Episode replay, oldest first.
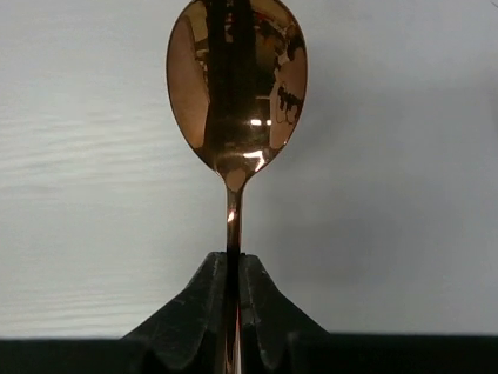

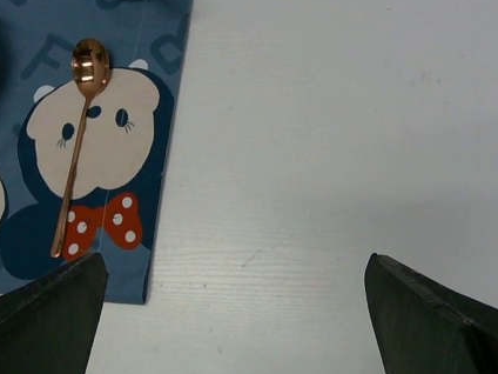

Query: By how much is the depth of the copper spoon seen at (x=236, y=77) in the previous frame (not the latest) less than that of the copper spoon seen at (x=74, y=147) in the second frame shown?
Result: 11.5 in.
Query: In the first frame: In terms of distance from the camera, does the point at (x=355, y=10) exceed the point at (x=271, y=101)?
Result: Yep.
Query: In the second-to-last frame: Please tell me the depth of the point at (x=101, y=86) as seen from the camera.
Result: Approximately 7.1 in.
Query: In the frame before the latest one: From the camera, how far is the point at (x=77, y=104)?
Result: Approximately 7.1 in.
